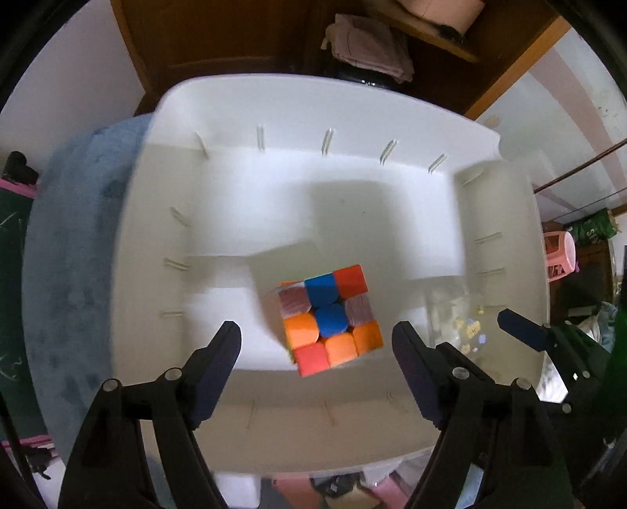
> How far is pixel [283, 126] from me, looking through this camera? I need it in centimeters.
~19.3 cm
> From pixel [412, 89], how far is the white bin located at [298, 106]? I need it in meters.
~0.729 m
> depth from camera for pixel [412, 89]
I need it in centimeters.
~61.6 cm
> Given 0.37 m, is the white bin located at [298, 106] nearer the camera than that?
Yes
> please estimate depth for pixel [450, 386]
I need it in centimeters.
~6.3 cm
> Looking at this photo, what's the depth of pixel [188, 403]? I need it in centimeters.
~6.1 cm
